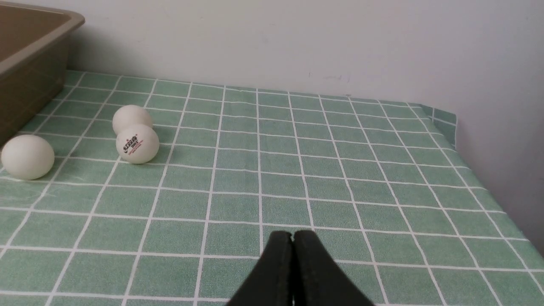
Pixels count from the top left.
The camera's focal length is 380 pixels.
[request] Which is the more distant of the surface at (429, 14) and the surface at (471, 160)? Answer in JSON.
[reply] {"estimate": "surface at (471, 160)"}
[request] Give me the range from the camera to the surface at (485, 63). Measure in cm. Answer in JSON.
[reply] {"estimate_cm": 57}
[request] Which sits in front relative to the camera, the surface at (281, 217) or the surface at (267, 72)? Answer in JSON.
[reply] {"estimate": "surface at (281, 217)"}
